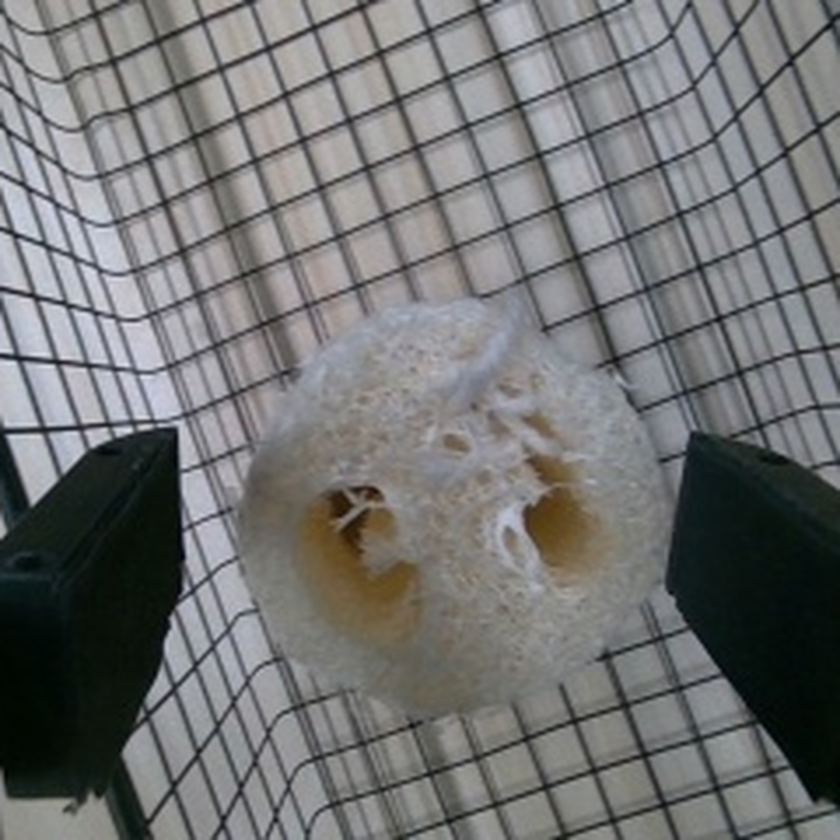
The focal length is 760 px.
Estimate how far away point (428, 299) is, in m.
0.186
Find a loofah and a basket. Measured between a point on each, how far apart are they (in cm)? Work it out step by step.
Loofah: at (453, 509), depth ≈ 8.8 cm
Basket: at (197, 176), depth ≈ 19.2 cm
Offset in the image plane ≈ 8.8 cm
Depth offset = 19.2 − 8.8 = 10.4 cm
Distance = √(offset in the image plane² + depth offset²) = √(8.8² + 10.4²) = 13.6 cm
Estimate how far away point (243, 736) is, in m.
0.195
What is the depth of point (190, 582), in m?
0.195
